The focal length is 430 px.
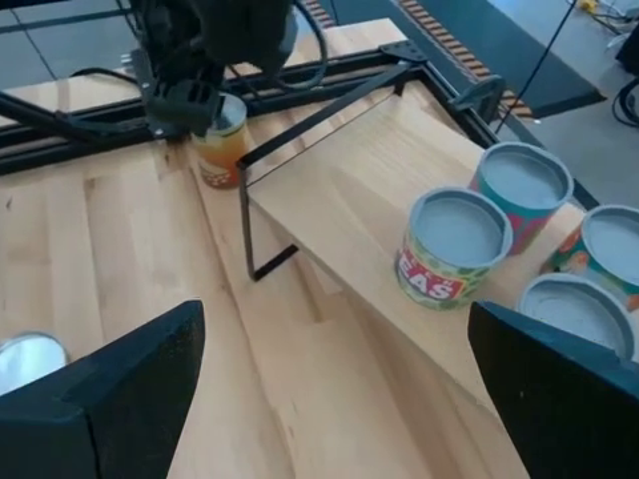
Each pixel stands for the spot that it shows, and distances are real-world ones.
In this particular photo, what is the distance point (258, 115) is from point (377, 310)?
0.429 m

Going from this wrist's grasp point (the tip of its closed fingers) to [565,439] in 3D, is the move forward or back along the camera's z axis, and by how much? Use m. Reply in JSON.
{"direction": "back", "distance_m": 0.033}

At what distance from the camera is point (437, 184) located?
374 millimetres

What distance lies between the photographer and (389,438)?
39.4 cm

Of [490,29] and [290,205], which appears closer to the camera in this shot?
[290,205]

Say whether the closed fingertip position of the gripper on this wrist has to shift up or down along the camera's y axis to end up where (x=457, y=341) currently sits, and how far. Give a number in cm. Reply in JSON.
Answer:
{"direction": "down", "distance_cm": 4.9}

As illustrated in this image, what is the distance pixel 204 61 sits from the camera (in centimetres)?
36.5

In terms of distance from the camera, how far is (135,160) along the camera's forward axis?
1.876 ft

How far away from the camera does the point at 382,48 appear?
0.715 m

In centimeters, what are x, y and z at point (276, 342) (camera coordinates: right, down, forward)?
(-4.4, 10.5, 43.9)

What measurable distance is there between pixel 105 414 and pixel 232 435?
1.186 feet

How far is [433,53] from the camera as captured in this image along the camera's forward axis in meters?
2.167

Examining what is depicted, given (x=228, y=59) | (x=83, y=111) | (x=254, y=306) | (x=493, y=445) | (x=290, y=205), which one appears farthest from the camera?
(x=83, y=111)

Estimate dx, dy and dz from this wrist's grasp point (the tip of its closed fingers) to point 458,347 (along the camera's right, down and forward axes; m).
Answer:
(0.086, 0.053, 0.182)

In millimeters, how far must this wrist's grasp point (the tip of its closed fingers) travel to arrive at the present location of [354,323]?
355

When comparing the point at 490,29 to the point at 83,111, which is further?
the point at 490,29

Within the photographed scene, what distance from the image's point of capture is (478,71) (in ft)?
6.923

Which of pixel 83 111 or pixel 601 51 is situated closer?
pixel 83 111

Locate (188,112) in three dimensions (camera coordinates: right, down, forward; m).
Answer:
(-0.107, -0.104, 0.350)

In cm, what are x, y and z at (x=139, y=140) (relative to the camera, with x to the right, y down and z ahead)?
(-24.9, -13.7, 58.7)

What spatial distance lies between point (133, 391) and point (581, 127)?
2287 millimetres

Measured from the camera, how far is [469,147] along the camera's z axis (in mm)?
403

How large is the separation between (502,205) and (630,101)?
2.257 m

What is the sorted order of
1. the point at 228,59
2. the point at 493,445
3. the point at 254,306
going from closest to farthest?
the point at 228,59
the point at 493,445
the point at 254,306

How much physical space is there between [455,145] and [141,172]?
0.392m

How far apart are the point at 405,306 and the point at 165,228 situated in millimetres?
325

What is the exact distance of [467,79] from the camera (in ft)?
6.801
